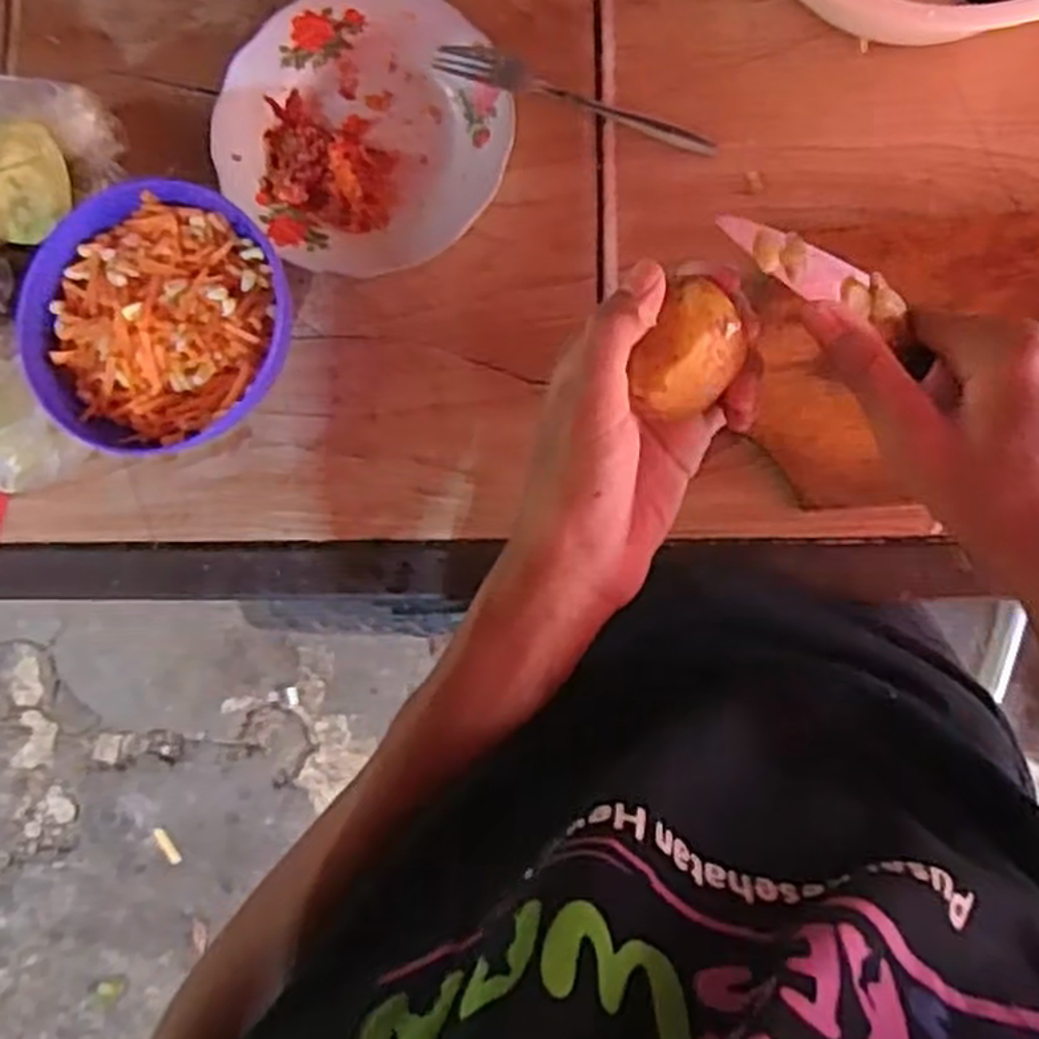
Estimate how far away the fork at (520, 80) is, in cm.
57.5
